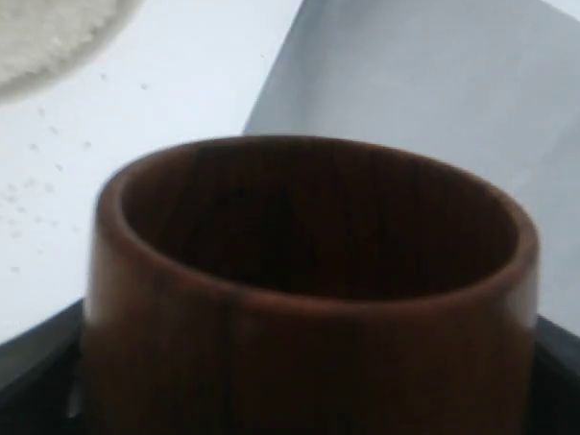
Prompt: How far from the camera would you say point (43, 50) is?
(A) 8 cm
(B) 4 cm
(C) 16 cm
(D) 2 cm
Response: (C)

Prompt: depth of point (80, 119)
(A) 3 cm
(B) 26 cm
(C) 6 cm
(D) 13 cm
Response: (B)

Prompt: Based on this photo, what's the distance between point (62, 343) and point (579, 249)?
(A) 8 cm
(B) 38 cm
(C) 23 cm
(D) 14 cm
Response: (B)

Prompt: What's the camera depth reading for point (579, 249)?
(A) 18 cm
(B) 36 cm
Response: (B)

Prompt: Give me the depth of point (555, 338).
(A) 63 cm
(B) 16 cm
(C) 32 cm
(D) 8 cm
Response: (D)

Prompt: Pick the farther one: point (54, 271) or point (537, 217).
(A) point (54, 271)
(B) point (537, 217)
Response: (B)

